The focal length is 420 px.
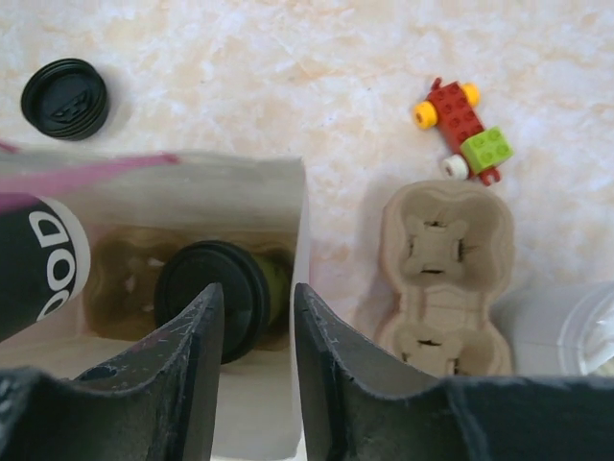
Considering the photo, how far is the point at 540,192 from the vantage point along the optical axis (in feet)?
1.46

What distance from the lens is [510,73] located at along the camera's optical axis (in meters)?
0.47

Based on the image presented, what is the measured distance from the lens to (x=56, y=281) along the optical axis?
18.4 centimetres

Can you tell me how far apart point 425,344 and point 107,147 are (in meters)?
0.39

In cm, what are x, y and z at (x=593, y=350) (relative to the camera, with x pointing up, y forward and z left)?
(-7.1, 26.1, -17.0)

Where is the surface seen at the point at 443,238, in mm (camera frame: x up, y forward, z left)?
(-8, 402, -127)

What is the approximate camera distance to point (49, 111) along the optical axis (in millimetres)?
438

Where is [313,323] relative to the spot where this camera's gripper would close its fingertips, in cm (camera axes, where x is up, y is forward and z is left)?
(-0.2, -4.1, -1.9)

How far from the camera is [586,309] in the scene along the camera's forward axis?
27.8cm

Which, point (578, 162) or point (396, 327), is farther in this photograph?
point (578, 162)

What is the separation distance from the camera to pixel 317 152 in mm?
452

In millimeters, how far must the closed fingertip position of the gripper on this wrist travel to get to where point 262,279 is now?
140

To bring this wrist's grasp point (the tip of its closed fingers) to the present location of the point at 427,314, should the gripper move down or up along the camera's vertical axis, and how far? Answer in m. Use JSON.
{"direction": "down", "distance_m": 0.047}

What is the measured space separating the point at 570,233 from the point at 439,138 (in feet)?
0.52

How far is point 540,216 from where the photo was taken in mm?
440

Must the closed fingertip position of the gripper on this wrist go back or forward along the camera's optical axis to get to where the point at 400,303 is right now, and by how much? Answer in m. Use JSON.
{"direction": "forward", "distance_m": 0.207}

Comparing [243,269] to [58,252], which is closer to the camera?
[58,252]

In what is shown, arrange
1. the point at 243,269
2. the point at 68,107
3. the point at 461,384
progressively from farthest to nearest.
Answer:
the point at 68,107 → the point at 243,269 → the point at 461,384

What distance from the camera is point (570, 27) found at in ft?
1.57

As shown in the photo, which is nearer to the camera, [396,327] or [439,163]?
[396,327]

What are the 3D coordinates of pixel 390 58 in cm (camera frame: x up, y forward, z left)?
(19.2, 47.3, -9.2)

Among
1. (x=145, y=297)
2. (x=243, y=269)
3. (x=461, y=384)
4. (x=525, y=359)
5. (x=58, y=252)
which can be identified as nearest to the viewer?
(x=461, y=384)

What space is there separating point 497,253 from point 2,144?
0.54 m

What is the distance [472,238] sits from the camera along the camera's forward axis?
38.7cm

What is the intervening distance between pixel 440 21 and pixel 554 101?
0.493ft

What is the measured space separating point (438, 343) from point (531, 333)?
79mm

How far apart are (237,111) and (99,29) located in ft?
0.68
